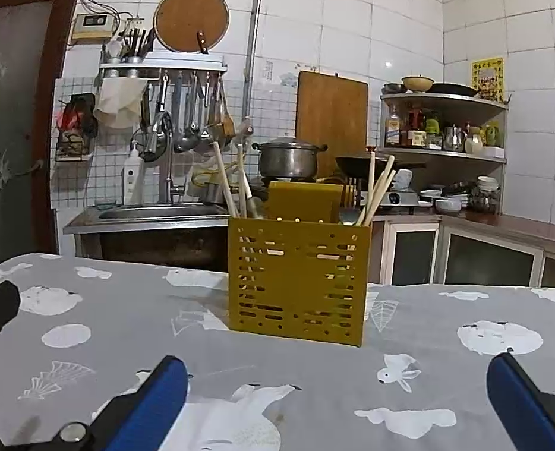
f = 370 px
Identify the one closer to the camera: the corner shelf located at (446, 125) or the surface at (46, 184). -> surface at (46, 184)
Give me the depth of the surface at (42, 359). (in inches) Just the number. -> 11.7
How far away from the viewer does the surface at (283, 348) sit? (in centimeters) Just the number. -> 36.2
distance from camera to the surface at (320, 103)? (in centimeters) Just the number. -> 186.8
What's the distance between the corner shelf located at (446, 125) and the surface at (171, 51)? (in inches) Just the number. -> 62.6
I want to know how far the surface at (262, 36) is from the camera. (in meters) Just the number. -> 1.714
